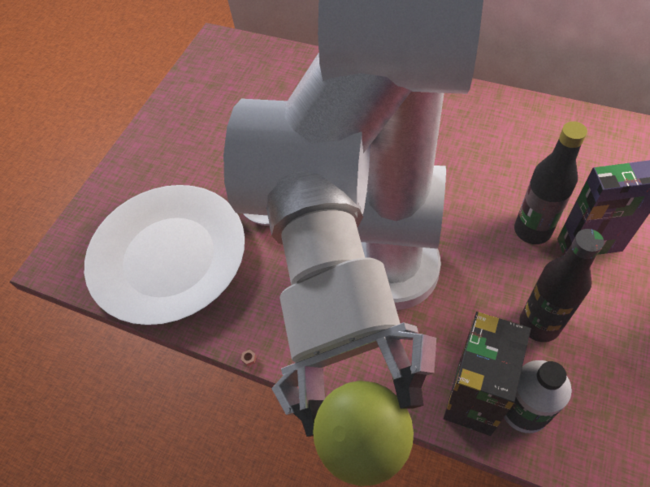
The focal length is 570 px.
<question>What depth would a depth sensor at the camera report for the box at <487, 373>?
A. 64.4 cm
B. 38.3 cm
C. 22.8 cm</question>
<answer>A.</answer>
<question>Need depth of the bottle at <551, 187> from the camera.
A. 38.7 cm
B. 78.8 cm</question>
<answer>B.</answer>
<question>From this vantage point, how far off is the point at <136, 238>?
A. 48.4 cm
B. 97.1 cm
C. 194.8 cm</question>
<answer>B.</answer>
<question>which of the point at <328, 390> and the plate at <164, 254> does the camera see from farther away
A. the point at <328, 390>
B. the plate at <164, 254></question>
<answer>B.</answer>
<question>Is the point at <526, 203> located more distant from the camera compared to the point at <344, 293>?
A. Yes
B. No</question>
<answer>A.</answer>
